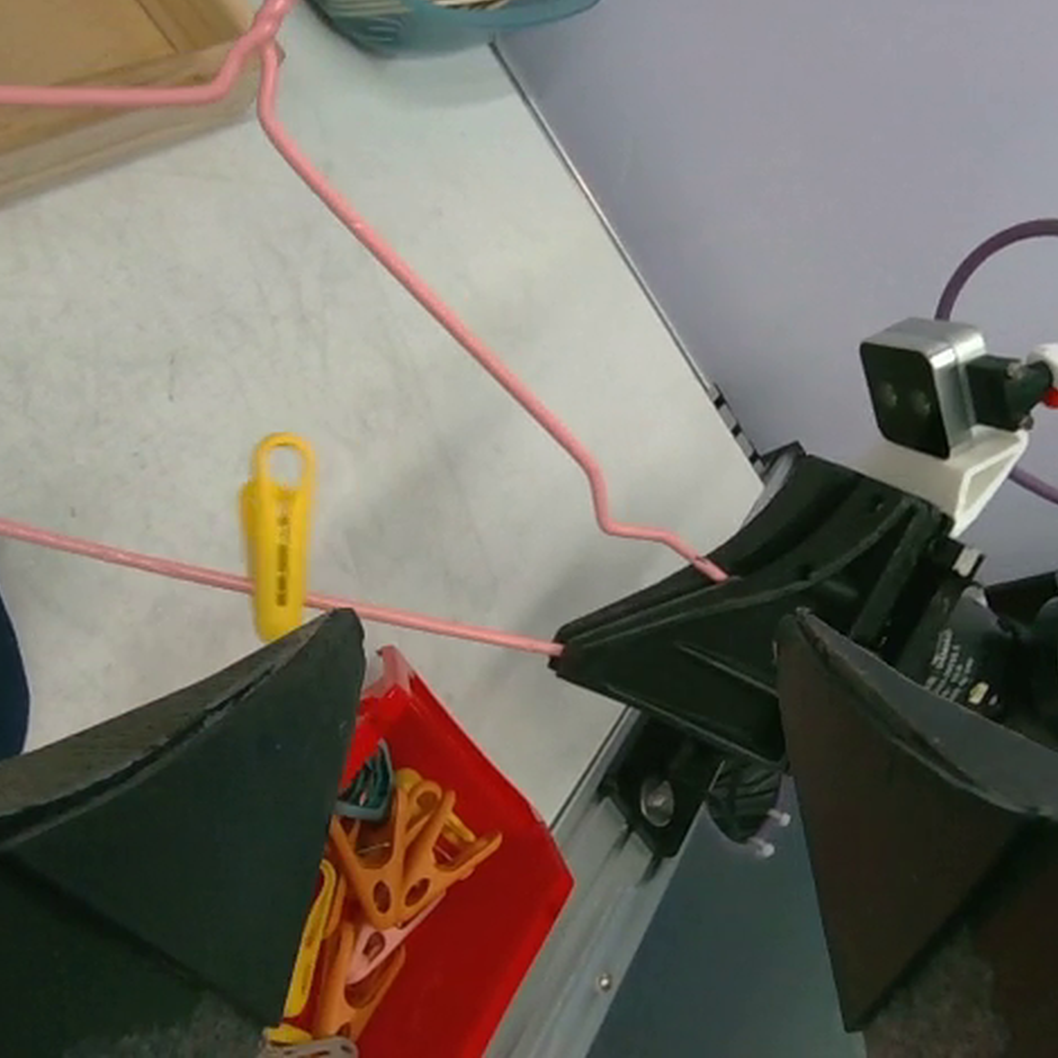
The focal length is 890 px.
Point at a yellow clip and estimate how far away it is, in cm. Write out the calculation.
Pixel: (275, 507)
Edges: (243, 535), (306, 540)
Size in the image = sqrt((306 - 243)**2 + (540 - 535)**2) = 63 px
Real size ~ 1.6 cm
Depth = focal length * real size / size in the image = 890 * 1.6 / 63 = 22.6 cm
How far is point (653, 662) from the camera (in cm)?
27.6
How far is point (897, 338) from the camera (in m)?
0.302
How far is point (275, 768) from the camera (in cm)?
11.1
